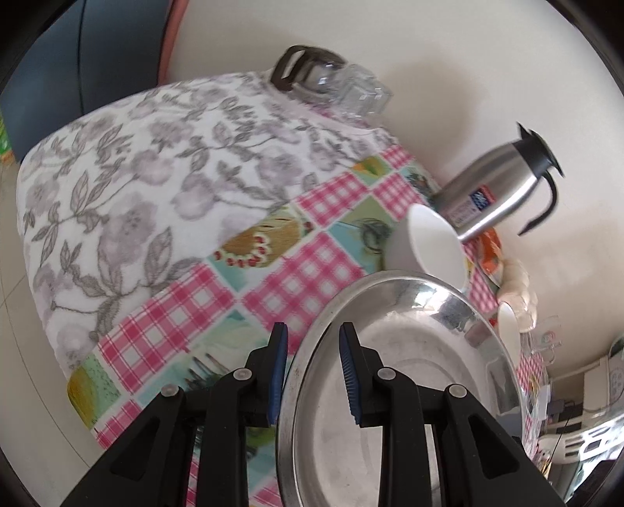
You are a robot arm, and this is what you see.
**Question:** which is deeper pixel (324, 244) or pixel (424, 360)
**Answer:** pixel (324, 244)

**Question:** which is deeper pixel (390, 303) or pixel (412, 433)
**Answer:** pixel (390, 303)

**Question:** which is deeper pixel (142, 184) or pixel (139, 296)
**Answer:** pixel (142, 184)

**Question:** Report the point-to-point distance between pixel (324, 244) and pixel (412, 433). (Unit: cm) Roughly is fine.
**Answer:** 22

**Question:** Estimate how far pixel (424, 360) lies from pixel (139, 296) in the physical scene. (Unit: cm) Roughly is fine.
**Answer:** 23

